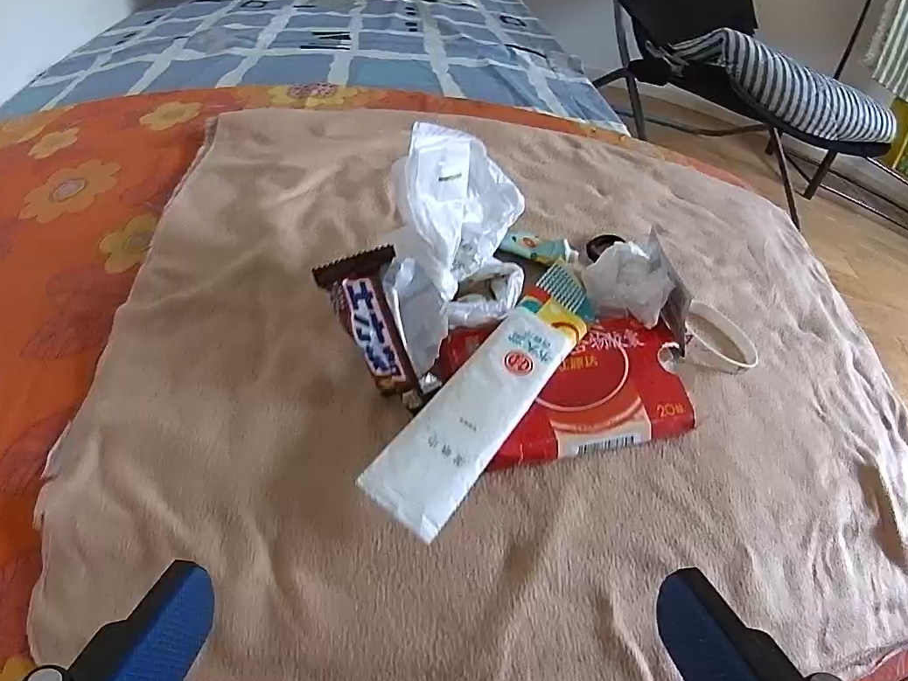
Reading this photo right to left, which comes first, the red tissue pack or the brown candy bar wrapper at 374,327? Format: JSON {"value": "the red tissue pack"}
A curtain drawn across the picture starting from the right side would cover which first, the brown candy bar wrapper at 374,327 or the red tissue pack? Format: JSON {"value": "the red tissue pack"}
